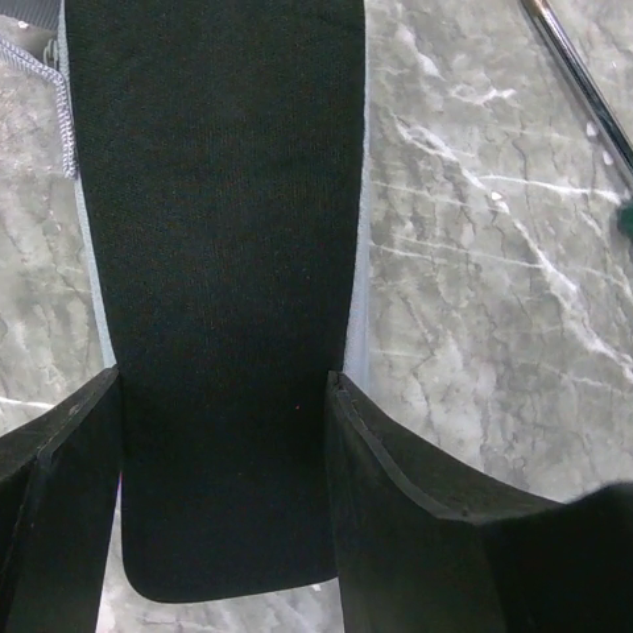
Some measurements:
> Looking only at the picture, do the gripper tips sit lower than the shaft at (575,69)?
Yes.
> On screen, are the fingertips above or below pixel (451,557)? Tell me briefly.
The fingertips appear above pixel (451,557) in the photo.
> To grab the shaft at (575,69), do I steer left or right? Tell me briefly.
Should be right.
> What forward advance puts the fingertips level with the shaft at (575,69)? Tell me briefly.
Roughly 0.081 meters.
